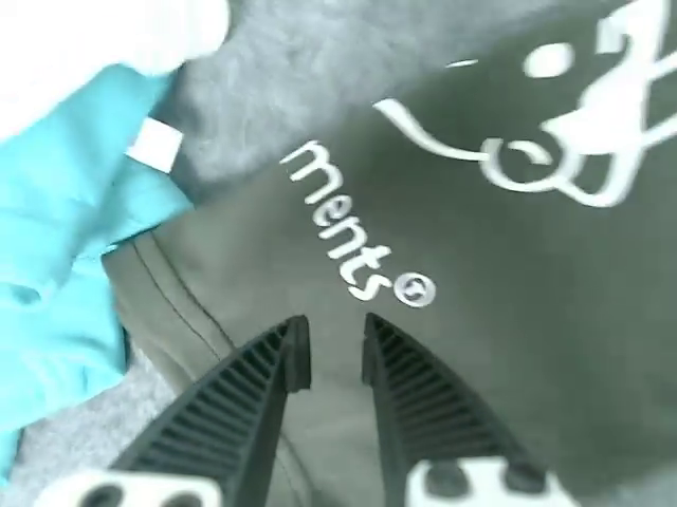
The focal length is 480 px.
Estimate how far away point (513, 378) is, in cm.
16.3
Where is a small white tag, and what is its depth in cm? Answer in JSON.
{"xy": [160, 143], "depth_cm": 15.1}
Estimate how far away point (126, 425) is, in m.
0.191
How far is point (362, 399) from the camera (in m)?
0.174
